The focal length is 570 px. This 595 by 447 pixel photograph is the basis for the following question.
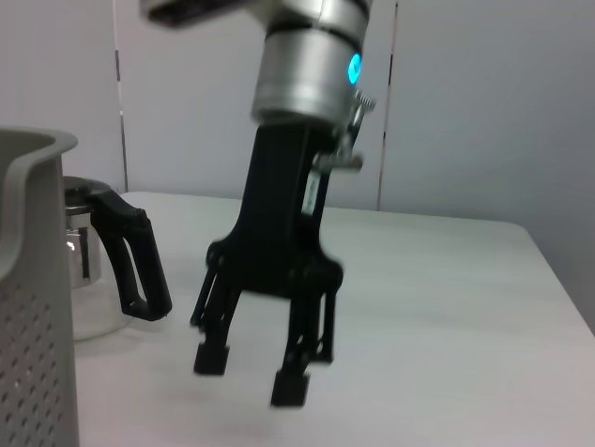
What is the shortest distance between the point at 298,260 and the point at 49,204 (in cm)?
12.8

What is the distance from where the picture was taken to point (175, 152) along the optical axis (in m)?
0.867

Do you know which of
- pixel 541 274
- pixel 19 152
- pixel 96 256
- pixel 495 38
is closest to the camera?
pixel 19 152

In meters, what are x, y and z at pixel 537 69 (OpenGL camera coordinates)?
(0.318, 0.205, -0.772)

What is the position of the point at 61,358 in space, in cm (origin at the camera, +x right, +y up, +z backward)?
(-11.8, -6.8, -28.7)

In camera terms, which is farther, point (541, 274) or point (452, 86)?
point (452, 86)

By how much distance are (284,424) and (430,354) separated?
0.155 meters

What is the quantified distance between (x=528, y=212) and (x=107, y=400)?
656 mm

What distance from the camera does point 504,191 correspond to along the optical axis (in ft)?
2.731

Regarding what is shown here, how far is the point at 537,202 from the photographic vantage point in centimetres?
83.2

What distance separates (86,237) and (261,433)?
8.54 inches

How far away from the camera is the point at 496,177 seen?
2.712ft

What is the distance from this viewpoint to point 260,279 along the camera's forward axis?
0.316m

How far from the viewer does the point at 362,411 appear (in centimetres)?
40.1

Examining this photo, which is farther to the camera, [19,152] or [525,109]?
[525,109]

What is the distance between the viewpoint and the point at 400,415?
0.400 m

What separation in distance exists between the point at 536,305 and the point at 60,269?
466 mm

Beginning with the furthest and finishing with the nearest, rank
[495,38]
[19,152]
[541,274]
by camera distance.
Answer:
1. [495,38]
2. [541,274]
3. [19,152]

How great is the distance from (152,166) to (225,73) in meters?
0.185

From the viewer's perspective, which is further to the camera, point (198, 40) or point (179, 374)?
point (198, 40)

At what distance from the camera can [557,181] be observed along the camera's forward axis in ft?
2.689

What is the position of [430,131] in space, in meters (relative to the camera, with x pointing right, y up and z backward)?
(0.188, 0.130, -0.816)

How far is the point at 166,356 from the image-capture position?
0.456 metres
